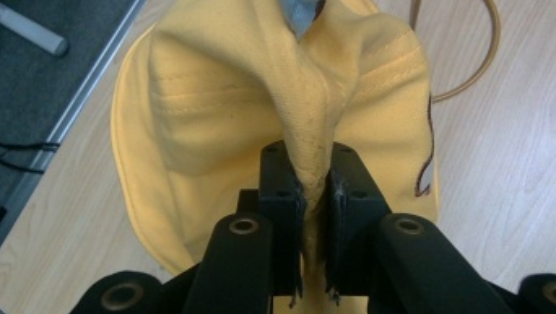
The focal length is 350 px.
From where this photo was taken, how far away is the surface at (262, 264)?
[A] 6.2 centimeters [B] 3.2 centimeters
A
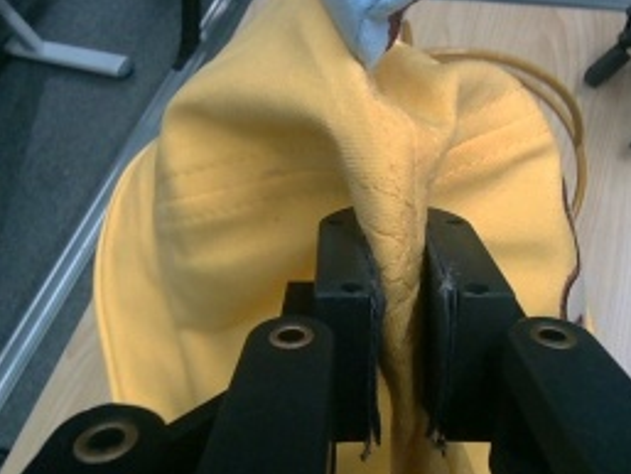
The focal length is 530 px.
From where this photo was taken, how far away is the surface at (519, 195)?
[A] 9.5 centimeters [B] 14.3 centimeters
B
